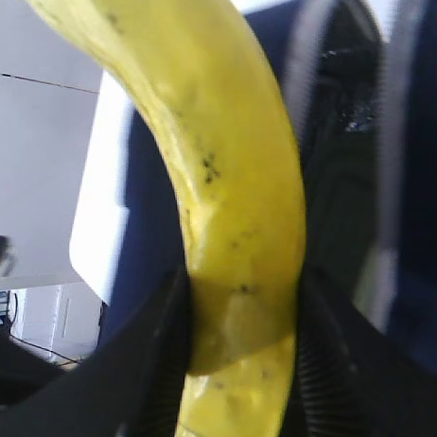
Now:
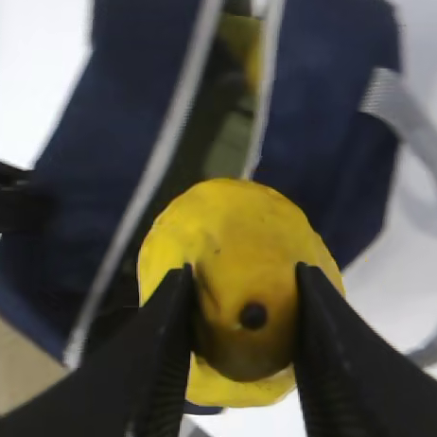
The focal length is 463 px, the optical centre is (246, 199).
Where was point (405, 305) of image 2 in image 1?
out of view
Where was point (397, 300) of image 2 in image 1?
out of view
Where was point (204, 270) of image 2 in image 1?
moved
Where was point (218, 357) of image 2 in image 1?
moved
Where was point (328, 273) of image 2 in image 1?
moved
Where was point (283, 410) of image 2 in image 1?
out of view
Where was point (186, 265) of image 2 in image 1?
moved
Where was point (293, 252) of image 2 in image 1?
moved
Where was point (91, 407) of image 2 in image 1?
on the gripper
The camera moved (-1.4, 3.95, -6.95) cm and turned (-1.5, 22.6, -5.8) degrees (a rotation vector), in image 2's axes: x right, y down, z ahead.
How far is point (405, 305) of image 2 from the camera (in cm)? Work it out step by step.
Same point in image 1: out of view, so can't triangulate
Depth ~ 33.4 cm
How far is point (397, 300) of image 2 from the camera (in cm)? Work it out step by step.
Same point in image 1: out of view, so can't triangulate
Depth ~ 33.6 cm
